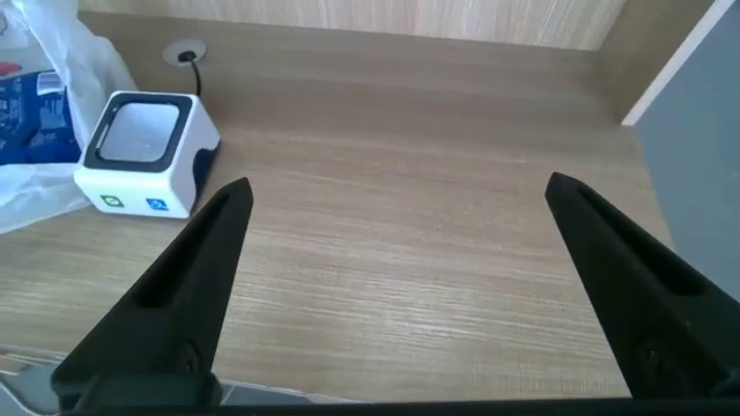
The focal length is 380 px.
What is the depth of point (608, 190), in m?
0.411
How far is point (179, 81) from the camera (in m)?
0.490
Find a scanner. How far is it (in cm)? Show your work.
Pixel: (145, 150)
Endpoints: (142, 214), (152, 93)
Apparent size = √((152 - 142)² + (214 - 93)²) = 121 px
Physical size ≈ 12.1 cm
Distance = focal length × physical size / apparent size = 380 × 12.1 / 121 = 38.0 cm
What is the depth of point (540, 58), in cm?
52.0
